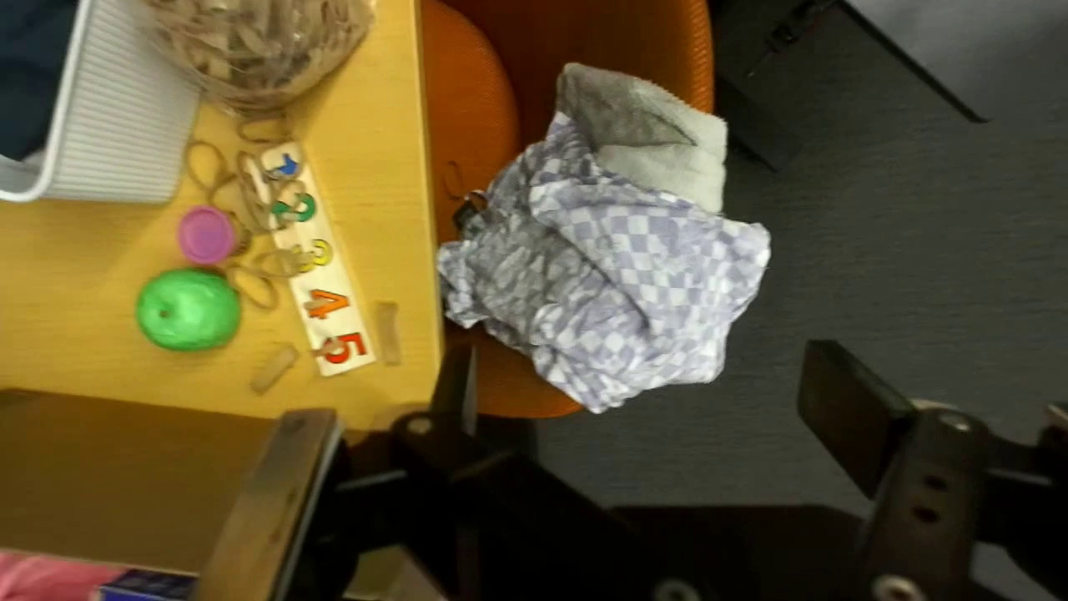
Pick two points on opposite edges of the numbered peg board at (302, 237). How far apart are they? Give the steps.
Actual size ≈ 21.7 cm
Edge pixels: (269, 149), (353, 368)
Size in pixels = √((353 − 269)² + (368 − 149)²) = 235 px
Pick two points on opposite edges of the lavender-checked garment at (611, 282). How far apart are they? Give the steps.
Actual size ≈ 28.1 cm
Edge pixels: (485, 210), (724, 346)
Size in pixels = √((724 − 485)² + (346 − 210)²) = 275 px
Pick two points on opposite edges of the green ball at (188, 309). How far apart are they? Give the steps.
Actual size ≈ 7.0 cm
Edge pixels: (188, 269), (188, 350)
Size in pixels = 350 − 269 = 81 px
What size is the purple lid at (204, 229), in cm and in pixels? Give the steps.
Actual size ≈ 5.0 cm
Edge pixels: (200, 206), (211, 263)
Size in pixels = √((211 − 200)² + (263 − 206)²) = 58 px
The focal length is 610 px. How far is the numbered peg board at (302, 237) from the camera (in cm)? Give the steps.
Distance from the camera = focal length × actual size / size in pixels = 610 × 21.7 / 235 = 56.3 cm
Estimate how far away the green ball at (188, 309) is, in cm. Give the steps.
Distance from the camera = focal length × actual size / size in pixels = 610 × 7.0 / 81 = 52.7 cm
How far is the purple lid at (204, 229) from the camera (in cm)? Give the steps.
Distance from the camera = focal length × actual size / size in pixels = 610 × 5.0 / 58 = 52.6 cm
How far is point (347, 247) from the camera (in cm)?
57.8
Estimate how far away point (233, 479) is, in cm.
45.7
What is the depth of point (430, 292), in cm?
57.5
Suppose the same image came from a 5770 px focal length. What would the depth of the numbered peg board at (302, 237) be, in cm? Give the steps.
Distance from the camera = focal length × actual size / size in pixels = 5770 × 21.7 / 235 = 532.8 cm
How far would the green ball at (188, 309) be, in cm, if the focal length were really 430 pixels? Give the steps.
Distance from the camera = focal length × actual size / size in pixels = 430 × 7.0 / 81 = 37.2 cm
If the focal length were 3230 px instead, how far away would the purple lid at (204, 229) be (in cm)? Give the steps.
Distance from the camera = focal length × actual size / size in pixels = 3230 × 5.0 / 58 = 278.4 cm
